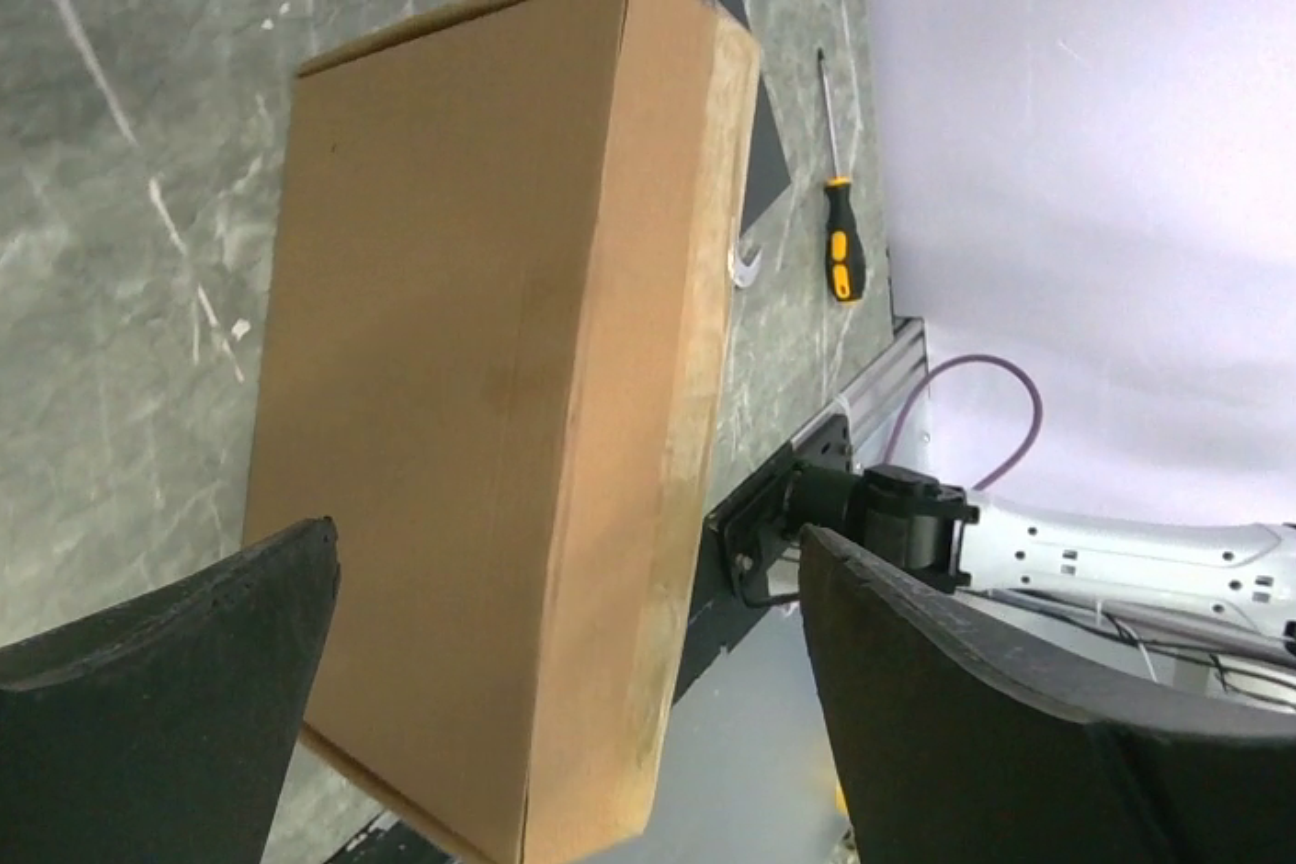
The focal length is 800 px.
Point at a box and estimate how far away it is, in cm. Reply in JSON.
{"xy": [521, 133], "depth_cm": 23.3}
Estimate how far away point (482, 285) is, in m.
0.241
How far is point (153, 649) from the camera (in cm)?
8.7
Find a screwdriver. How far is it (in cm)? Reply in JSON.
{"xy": [844, 249], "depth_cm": 64.7}
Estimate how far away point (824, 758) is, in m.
0.808
